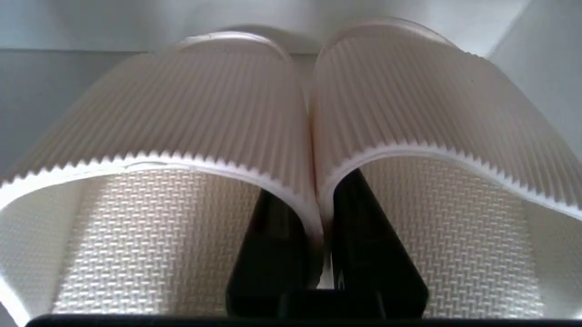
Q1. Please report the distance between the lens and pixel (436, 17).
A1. 21.6 cm

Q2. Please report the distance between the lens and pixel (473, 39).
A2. 22.4 cm

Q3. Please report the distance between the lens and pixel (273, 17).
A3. 21.6 cm

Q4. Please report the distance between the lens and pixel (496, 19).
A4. 21.2 cm

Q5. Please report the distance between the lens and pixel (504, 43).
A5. 20.9 cm

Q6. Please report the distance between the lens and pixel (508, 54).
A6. 20.4 cm

